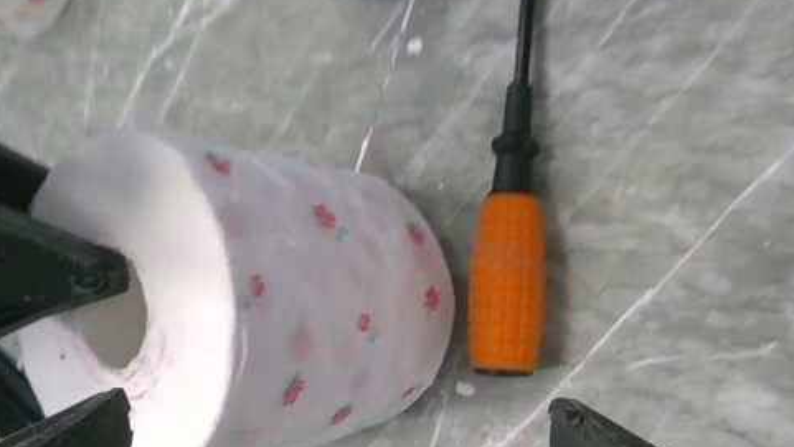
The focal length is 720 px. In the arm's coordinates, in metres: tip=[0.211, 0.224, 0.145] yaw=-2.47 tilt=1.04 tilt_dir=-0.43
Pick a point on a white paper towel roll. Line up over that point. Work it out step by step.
White paper towel roll: at (273, 338)
Where the gripper would land: (577, 372)
Offset right in the picture ≈ -0.048 m
Offset up in the picture ≈ 0.014 m
Picture right, in the arm's axes = (cos(yaw), sin(yaw)) = (cos(-2.47), sin(-2.47)) = (-0.783, -0.622)
Picture up, in the arm's axes = (-sin(yaw), cos(yaw)) = (0.622, -0.783)
Move = offset right * picture right + offset up * picture up = -0.048 * (-0.783, -0.622) + 0.014 * (0.622, -0.783) = (0.046, 0.019) m
New position = tip + move = (0.211, 0.224) + (0.046, 0.019) = (0.257, 0.243) m
Distance to move = sqrt(0.046^2 + 0.019^2) = 0.050 m
Lined up before moving (within 0.02 m)? 0.050 >= 0.02, so no
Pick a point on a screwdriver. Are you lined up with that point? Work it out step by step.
Screwdriver: at (510, 251)
Where the gripper would land: (577, 372)
Offset right in the picture ≈ -0.013 m
Offset up in the picture ≈ 0.043 m
Picture right, in the arm's axes = (cos(yaw), sin(yaw)) = (cos(-2.47), sin(-2.47)) = (-0.783, -0.622)
Picture up, in the arm's axes = (-sin(yaw), cos(yaw)) = (0.622, -0.783)
Move = offset right * picture right + offset up * picture up = -0.013 * (-0.783, -0.622) + 0.043 * (0.622, -0.783) = (0.037, -0.026) m
New position = tip + move = (0.211, 0.224) + (0.037, -0.026) = (0.248, 0.198) m
Distance to move = sqrt(0.037^2 + (-0.026)^2) = 0.045 m
Lined up (within 0.02 m)? 0.045 >= 0.02, so no
